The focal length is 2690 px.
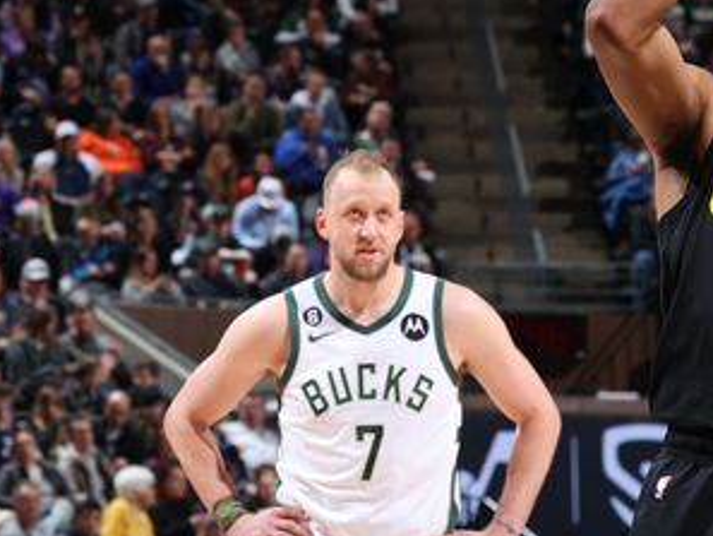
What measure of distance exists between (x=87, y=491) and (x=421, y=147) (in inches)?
376

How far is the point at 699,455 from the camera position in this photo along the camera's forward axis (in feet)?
19.3

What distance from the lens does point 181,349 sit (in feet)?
64.1

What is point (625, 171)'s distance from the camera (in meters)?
23.1

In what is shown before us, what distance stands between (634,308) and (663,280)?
51.0 feet

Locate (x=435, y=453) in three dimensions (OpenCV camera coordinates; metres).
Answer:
(0.23, 0.53, 7.69)

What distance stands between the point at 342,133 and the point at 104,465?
626cm

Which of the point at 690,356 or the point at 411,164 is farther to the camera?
the point at 411,164

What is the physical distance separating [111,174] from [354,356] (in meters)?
13.8

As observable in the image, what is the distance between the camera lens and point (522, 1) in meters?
27.9

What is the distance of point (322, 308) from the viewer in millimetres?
7829

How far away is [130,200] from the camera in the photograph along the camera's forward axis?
2112 cm

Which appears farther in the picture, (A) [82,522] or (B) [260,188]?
(B) [260,188]

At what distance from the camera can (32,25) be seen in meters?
23.4

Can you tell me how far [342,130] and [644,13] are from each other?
16.8 m

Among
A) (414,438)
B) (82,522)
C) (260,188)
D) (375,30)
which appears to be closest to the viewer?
(414,438)

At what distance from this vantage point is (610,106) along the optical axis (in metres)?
24.1

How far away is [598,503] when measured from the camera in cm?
1758

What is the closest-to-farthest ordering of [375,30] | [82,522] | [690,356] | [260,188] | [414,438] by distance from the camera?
[690,356]
[414,438]
[82,522]
[260,188]
[375,30]

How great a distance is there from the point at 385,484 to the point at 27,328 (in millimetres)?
11009

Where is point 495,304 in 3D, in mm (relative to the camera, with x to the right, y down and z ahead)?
(1120, 290, 21641)

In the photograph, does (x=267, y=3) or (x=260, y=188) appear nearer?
(x=260, y=188)

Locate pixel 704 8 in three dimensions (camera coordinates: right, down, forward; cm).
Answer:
(323, -241, 2481)
